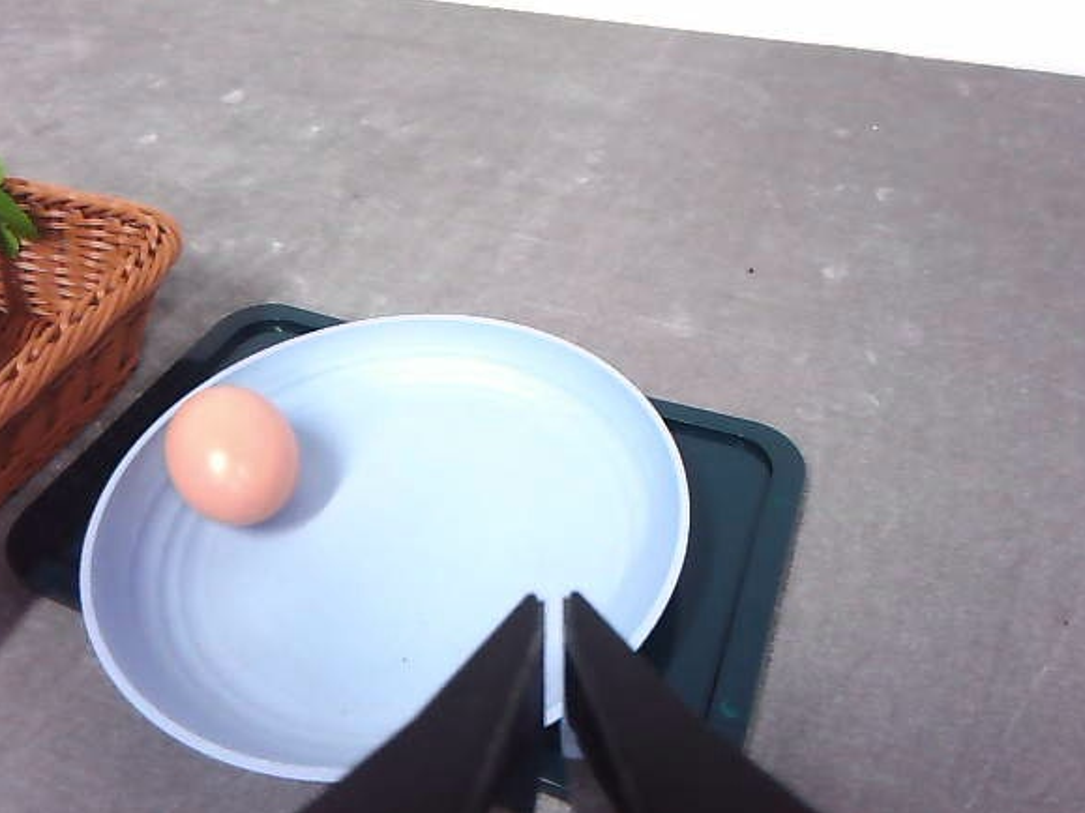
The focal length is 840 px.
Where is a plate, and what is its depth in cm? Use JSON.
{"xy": [486, 465], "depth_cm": 32.3}
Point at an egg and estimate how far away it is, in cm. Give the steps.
Pixel: (231, 454)
Edge pixels: (232, 386), (232, 523)
Apparent size = 523 - 386 = 137 px
Physical size ~ 4.9 cm
Distance from the camera = focal length * physical size / apparent size = 840 * 4.9 / 137 = 30.0 cm
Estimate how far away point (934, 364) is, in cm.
37.1
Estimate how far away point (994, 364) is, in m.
0.371
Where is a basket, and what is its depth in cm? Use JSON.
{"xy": [66, 266], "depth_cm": 37.5}
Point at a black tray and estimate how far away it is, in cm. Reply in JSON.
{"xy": [707, 647], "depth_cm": 27.4}
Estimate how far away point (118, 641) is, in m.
0.251
